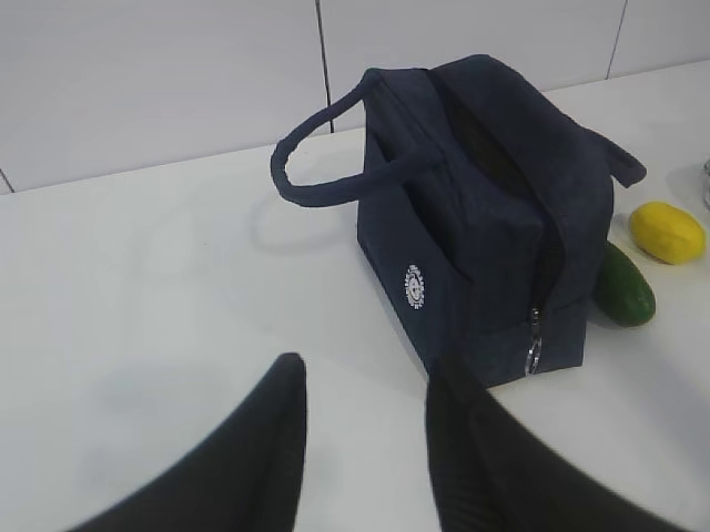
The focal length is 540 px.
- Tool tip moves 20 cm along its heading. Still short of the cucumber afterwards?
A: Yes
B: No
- A
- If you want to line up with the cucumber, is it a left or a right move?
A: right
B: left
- A
